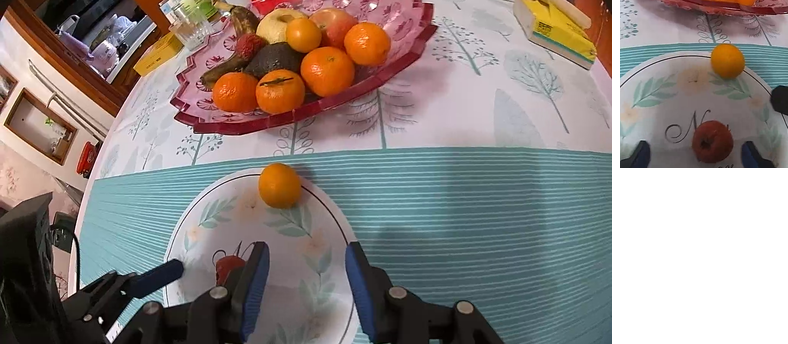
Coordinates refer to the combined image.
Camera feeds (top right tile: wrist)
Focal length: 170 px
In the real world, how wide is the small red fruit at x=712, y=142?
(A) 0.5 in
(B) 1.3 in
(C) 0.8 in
(B)

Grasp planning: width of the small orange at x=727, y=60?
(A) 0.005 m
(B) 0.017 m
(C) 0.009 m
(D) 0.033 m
(D)

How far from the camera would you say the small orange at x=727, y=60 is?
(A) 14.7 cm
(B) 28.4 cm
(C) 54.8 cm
(A)

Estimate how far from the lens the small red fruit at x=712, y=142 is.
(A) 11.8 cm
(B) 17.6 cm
(A)

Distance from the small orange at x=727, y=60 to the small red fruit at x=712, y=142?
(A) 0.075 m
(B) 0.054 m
(A)

